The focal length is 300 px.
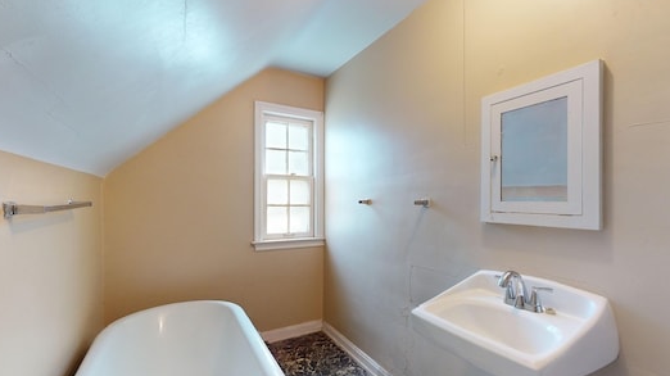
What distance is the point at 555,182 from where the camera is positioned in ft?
3.80

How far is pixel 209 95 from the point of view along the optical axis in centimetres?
224

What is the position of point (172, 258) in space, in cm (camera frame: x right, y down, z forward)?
(-131, 58, 251)

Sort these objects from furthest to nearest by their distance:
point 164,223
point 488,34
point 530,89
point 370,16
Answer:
point 164,223 → point 370,16 → point 488,34 → point 530,89

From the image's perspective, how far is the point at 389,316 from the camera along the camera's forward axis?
2.11m

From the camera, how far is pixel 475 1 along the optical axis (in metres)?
1.54

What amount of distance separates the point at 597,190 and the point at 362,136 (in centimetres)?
165

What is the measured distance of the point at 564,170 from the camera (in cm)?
113

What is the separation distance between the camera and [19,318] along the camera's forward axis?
108 cm

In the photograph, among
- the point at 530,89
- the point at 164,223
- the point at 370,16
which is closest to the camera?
the point at 530,89

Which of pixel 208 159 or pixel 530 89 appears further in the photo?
pixel 208 159

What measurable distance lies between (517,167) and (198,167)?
2.36 m

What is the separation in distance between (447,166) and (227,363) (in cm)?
187

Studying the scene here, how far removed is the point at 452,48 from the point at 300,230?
2.09 metres

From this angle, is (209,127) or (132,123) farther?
(209,127)

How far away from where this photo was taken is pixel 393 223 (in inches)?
82.5

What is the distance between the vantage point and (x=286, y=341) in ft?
9.11

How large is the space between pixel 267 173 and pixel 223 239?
713 millimetres

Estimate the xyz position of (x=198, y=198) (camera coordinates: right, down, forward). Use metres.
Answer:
(-1.14, 0.09, 2.61)

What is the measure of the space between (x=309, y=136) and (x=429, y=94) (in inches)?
60.5

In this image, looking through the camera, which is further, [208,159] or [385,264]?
[208,159]

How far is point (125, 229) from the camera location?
7.79 ft

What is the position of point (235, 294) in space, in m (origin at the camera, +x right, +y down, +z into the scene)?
(-0.88, 0.96, 2.71)
